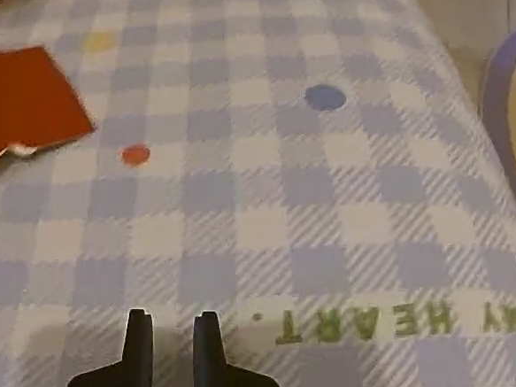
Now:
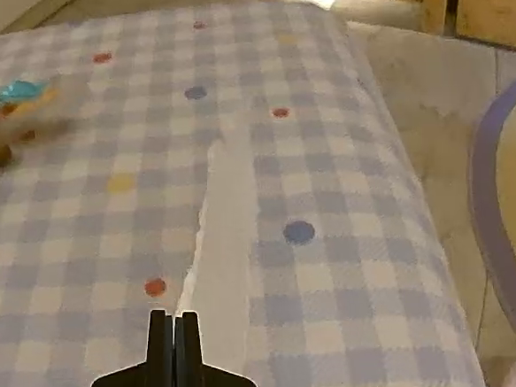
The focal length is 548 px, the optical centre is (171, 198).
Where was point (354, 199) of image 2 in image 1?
[391, 68]
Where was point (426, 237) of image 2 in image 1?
[477, 122]
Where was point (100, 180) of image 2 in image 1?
[75, 39]
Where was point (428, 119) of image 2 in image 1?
hidden
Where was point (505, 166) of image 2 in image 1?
out of view
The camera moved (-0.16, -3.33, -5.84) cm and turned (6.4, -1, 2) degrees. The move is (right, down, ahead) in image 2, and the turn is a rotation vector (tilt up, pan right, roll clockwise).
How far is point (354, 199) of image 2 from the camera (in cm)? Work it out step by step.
Match in image 1: (391, 68)
Lens distortion: too large to triangulate
Estimated depth ≈ 26.5 cm
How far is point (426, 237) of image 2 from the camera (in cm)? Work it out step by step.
Match in image 1: (477, 122)
Lens distortion: too large to triangulate
Estimated depth ≈ 25.6 cm
